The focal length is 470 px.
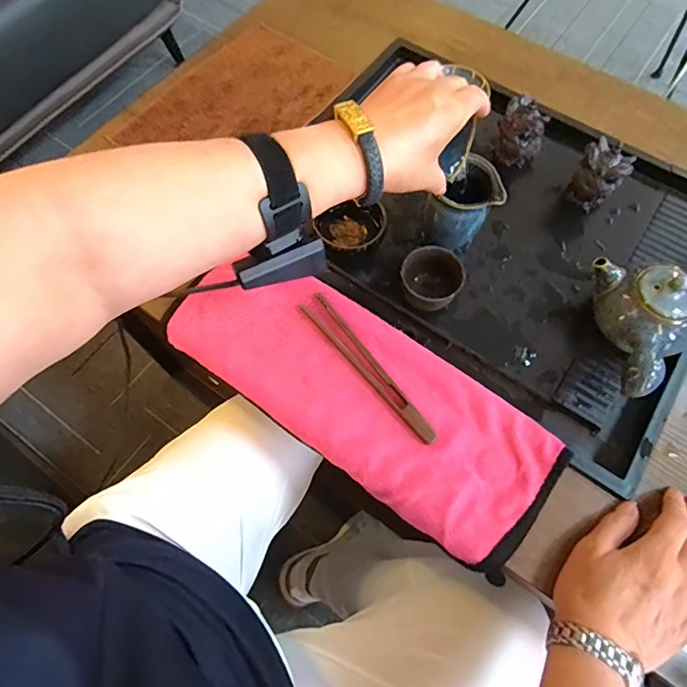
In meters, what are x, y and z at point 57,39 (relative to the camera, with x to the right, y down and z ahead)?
(-0.612, -0.649, 1.002)

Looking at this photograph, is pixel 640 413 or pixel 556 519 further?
pixel 640 413

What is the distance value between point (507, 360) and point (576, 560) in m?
0.183

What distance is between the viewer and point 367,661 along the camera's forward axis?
0.453 meters

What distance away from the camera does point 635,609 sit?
336 mm

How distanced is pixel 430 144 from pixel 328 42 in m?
0.397

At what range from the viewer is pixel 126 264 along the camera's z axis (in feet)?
0.811

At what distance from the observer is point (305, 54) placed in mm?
620

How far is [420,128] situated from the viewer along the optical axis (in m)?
0.341

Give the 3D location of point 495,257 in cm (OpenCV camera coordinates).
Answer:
(16.6, -9.3, 51.0)

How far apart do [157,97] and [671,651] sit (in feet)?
2.436

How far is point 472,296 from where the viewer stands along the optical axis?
19.40 inches

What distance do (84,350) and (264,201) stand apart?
0.885m

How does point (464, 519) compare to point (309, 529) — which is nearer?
point (464, 519)

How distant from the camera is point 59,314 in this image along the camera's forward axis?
0.227 metres

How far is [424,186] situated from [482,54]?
0.386 meters

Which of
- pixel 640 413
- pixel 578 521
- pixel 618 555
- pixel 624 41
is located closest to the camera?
pixel 618 555

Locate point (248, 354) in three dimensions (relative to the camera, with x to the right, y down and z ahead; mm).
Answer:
(-92, 10, 451)

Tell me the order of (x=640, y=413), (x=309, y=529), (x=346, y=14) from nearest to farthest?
(x=640, y=413)
(x=346, y=14)
(x=309, y=529)

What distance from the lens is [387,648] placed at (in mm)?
461

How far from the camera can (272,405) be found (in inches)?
17.19

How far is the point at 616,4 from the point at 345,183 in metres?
1.788

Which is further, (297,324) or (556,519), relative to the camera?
(297,324)
